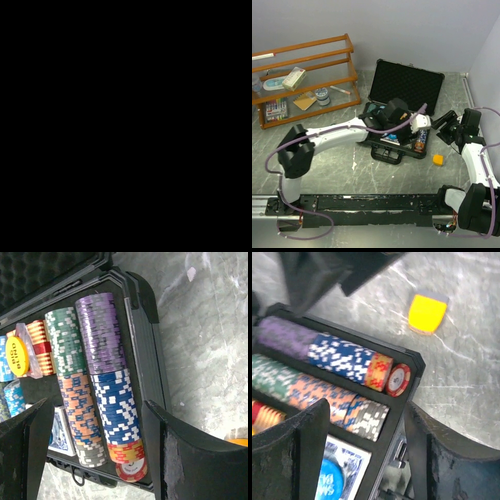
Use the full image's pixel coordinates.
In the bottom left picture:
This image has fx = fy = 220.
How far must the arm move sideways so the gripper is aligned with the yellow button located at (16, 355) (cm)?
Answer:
10.6 centimeters to the left, more or less.
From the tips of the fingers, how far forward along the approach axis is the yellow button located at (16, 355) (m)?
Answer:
0.114 meters in the pointing direction.
